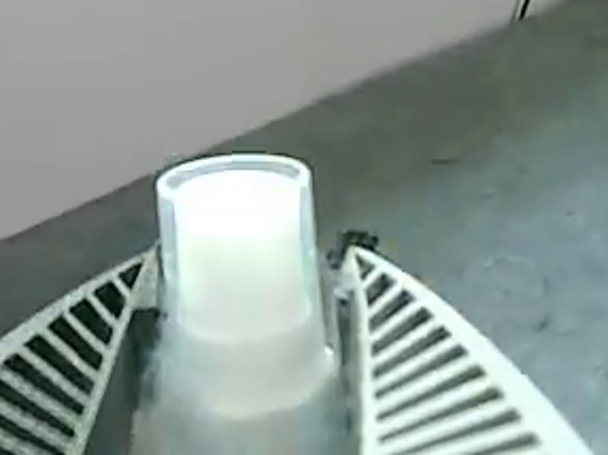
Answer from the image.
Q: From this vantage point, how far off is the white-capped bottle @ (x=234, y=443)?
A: 12.9 cm.
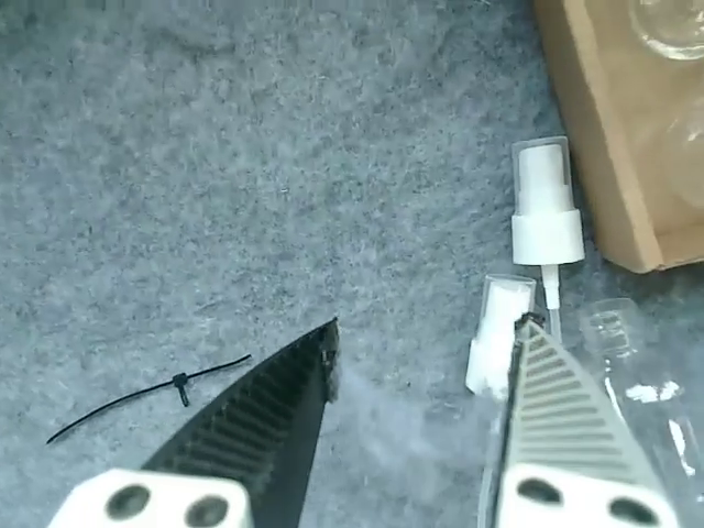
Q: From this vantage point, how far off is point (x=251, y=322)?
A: 20.5 cm.
